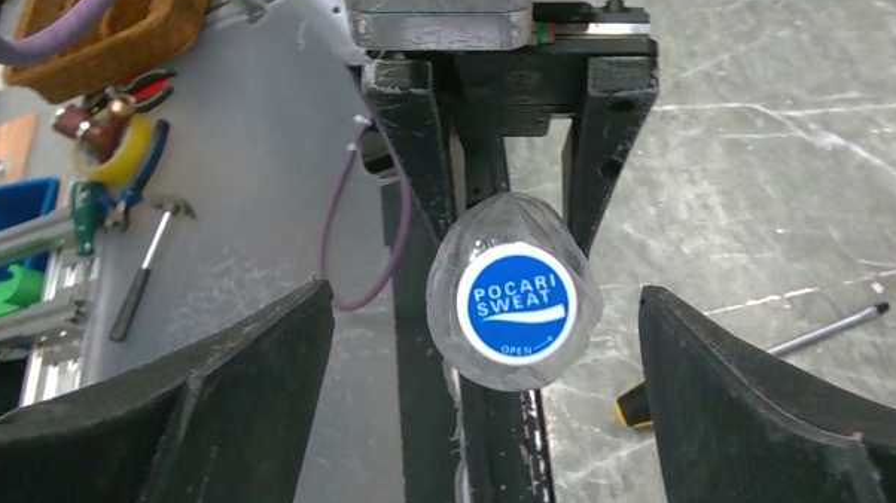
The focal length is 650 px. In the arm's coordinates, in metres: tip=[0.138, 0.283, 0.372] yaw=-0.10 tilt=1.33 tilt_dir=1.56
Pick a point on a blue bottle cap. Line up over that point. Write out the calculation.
Blue bottle cap: pixel (515, 295)
Going straight down, the gripper lands at: (489, 305)
Gap right in the image ≈ 0.006 m
Gap up in the image ≈ 0.003 m
Image right, in the arm's axes = (cos(yaw), sin(yaw)) = (cos(-0.10), sin(-0.10)) = (0.995, -0.100)
Image up, in the arm's axes = (-sin(yaw), cos(yaw)) = (0.100, 0.995)
Move = gap right × image right + gap up × image up = 0.006 × (0.995, -0.100) + 0.003 × (0.100, 0.995) = (0.006, 0.002) m
Goal = tip + move = (0.138, 0.283) + (0.006, 0.002) = (0.144, 0.285) m
Length of the move = √(0.006² + 0.002²) = 0.006 m
Lined up before moving (within 0.02 m)? 0.006 < 0.02, so yes
